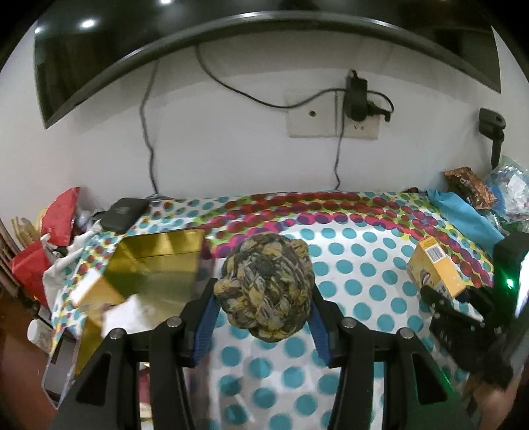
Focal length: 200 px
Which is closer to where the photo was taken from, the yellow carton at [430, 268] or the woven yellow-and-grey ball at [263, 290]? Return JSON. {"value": "woven yellow-and-grey ball"}
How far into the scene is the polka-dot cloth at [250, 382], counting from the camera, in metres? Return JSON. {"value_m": 0.164}
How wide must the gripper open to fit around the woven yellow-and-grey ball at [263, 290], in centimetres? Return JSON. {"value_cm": 4.5}
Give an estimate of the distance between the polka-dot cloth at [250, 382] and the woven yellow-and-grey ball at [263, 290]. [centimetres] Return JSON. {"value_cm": 15.8}
